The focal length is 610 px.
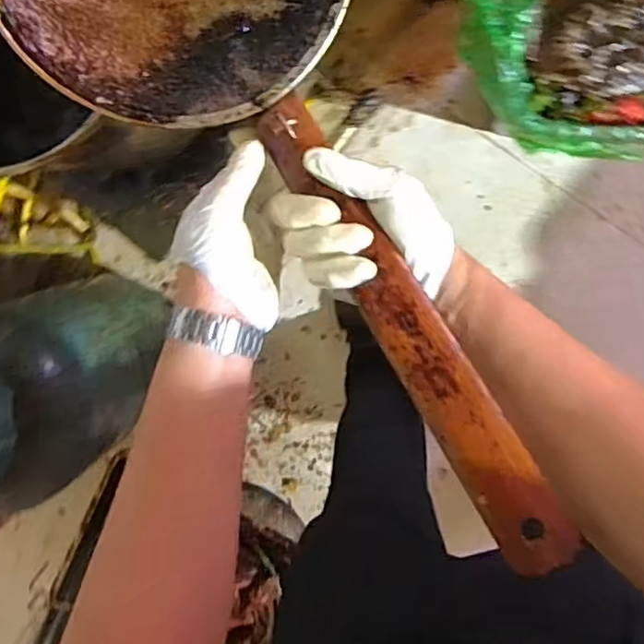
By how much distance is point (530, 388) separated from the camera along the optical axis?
1.255ft

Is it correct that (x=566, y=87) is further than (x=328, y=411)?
No

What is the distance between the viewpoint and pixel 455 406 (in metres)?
0.374

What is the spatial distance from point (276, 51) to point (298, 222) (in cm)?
14.9

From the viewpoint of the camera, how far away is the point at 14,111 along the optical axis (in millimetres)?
797

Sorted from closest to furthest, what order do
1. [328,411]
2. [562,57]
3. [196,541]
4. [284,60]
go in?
1. [196,541]
2. [284,60]
3. [562,57]
4. [328,411]

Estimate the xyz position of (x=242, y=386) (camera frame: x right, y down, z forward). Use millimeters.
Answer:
(-52, 36, 405)

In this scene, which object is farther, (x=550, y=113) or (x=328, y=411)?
(x=328, y=411)

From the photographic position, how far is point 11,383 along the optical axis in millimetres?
876

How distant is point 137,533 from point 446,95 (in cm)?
106.6

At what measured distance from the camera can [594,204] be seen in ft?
3.955

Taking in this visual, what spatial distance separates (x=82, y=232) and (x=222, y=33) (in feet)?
3.093

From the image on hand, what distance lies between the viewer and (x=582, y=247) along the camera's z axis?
1.234 metres

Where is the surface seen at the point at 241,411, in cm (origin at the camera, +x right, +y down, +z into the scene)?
(-5.3, 5.2, 40.8)

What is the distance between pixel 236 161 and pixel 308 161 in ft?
0.178

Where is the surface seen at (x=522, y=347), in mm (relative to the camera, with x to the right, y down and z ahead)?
(122, 11, 381)

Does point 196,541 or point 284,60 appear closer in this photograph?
point 196,541

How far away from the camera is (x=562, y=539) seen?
0.354 metres

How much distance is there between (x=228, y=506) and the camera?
1.318 ft

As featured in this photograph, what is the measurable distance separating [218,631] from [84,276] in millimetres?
1104

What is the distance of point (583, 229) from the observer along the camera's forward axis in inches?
48.19

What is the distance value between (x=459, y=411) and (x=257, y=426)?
3.442ft

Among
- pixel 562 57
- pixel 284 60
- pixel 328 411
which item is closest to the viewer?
pixel 284 60
